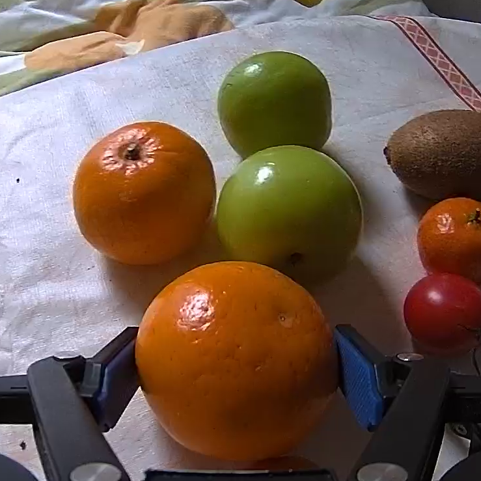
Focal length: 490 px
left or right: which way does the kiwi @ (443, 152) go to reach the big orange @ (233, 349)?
left
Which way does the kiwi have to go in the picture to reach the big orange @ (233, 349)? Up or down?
down
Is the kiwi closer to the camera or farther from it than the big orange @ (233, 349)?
farther
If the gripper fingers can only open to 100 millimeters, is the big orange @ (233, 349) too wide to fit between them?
nope
